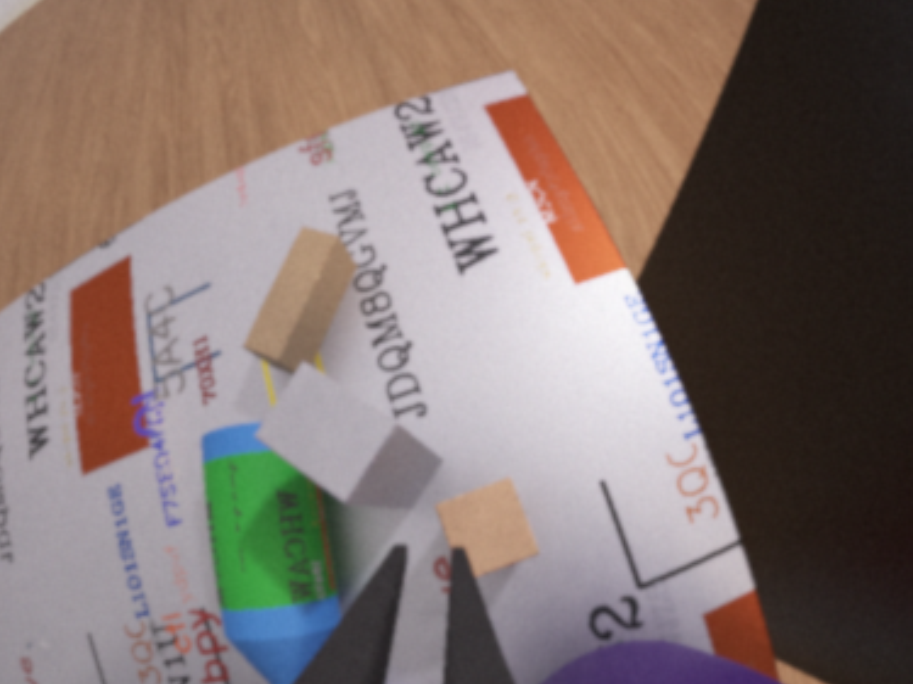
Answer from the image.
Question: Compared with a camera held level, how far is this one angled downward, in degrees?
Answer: ~70 deg

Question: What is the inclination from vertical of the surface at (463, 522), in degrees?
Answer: ~90 deg

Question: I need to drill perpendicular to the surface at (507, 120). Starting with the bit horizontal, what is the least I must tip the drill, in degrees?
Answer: ~90 deg

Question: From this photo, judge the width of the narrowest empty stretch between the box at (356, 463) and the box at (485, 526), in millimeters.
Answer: ~21 millimetres

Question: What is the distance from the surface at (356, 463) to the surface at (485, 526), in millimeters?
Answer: ~60 millimetres

